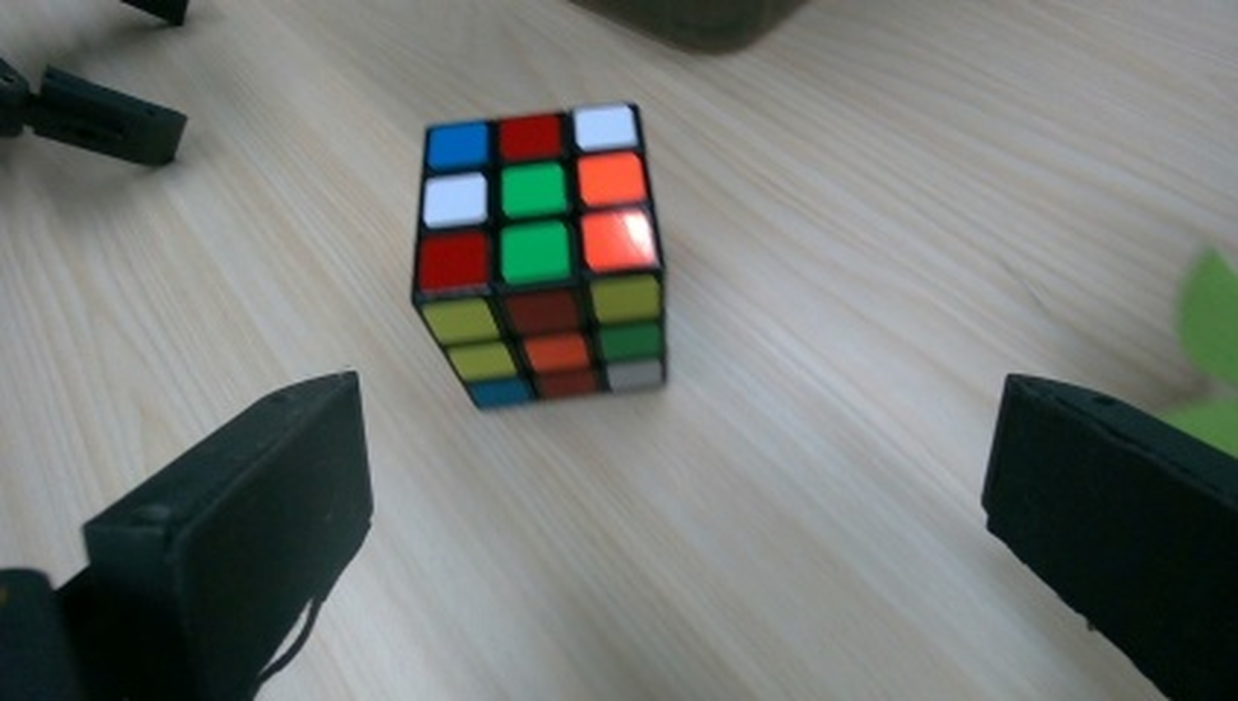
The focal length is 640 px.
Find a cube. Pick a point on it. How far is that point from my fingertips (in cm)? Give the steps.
Where the fingertips would meet: at (668, 387), depth ≈ 11.2 cm
Cube: at (538, 246), depth ≈ 14.0 cm
Ahead = object depth − fingertip depth = 14.0 − 11.2 = 2.8 cm
Right of the fingertips ≈ -2.6 cm
Down from the fingertips ≈ -2.9 cm
Straight-line distance = √(ahead² + right² + down²) = √(2.8² + (-2.6)² + (-2.9)²) = 4.8 cm
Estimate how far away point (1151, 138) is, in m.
0.225
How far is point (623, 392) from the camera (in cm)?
18.5
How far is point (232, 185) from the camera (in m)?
0.238
